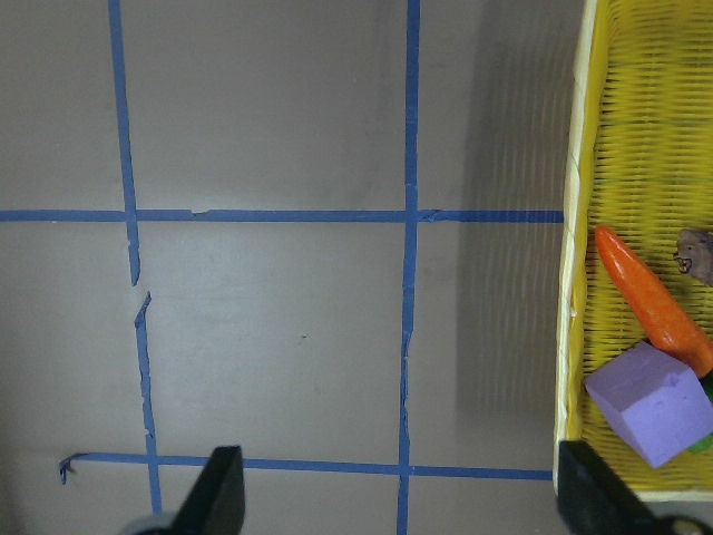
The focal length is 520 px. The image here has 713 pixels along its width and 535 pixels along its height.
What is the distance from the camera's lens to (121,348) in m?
0.478

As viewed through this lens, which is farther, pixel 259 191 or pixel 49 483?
pixel 49 483

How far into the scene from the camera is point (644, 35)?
38.1 cm

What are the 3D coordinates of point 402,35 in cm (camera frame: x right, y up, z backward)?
(3.5, 18.3, -40.3)

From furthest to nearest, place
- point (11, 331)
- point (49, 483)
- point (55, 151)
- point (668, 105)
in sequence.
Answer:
point (49, 483), point (11, 331), point (55, 151), point (668, 105)

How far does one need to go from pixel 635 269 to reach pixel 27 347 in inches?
21.09

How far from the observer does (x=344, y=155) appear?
0.426 m

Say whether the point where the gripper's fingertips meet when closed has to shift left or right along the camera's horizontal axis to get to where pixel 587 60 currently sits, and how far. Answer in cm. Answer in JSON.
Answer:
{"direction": "right", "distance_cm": 13.7}

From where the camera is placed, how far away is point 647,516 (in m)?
0.111

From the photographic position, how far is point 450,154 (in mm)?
419

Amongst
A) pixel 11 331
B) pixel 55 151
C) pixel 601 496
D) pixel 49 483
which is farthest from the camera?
pixel 49 483

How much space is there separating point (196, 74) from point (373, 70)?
144 millimetres

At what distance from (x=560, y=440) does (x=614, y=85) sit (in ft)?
0.895

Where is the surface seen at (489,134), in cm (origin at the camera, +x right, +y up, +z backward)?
(10.5, 10.8, -41.4)

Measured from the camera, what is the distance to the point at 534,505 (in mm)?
481

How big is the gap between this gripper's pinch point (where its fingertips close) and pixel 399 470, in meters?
0.349

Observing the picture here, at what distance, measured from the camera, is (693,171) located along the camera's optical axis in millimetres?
398

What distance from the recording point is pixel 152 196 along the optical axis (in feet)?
1.462

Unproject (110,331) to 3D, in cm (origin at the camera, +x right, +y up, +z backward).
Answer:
(-22.7, -5.7, -47.5)

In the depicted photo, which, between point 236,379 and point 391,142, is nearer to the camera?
point 391,142

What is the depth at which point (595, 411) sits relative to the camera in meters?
0.444

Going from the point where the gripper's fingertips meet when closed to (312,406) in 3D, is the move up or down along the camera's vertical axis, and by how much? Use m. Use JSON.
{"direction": "down", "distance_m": 0.068}

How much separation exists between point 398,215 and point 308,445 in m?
0.231

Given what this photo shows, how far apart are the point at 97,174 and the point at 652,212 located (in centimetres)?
45.9

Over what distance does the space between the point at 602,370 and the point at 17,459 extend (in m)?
0.560

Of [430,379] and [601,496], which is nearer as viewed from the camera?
[601,496]

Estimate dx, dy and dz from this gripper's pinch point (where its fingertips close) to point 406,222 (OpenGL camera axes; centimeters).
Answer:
(2.8, 9.7, -27.3)
